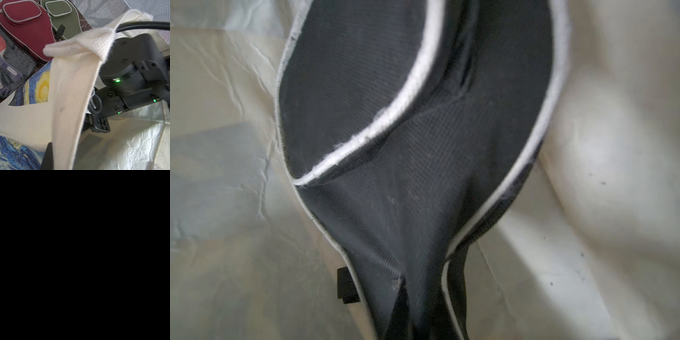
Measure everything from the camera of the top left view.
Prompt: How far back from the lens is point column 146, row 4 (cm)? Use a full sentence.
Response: The distance between the lens and point column 146, row 4 is 54.3 centimeters.

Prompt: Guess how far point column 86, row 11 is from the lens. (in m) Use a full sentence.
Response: Point column 86, row 11 sits 0.686 meters from the camera.

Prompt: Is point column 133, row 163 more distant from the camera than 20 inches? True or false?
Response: False

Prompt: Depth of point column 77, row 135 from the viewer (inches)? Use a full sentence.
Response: The distance between the lens and point column 77, row 135 is 2.6 inches.

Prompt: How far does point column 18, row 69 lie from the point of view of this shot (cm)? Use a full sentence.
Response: The z-distance from the camera to point column 18, row 69 is 30.5 centimeters.

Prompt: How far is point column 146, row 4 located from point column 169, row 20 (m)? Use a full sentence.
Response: The actual distance between point column 146, row 4 and point column 169, row 20 is close to 0.108 meters.

